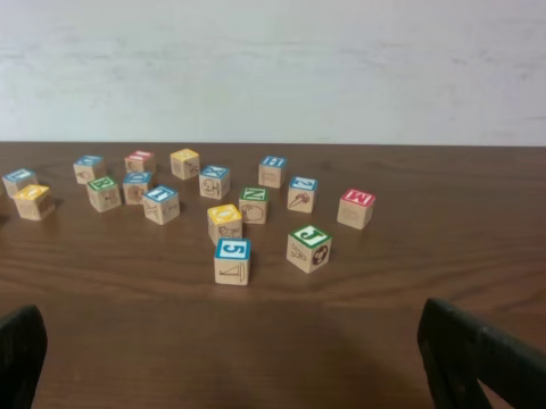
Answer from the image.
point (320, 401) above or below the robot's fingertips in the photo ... below
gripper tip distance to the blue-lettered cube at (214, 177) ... 14 inches
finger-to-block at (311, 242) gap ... 10 inches
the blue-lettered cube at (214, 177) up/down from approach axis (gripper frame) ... down: 4 inches
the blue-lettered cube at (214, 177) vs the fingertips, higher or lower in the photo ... higher
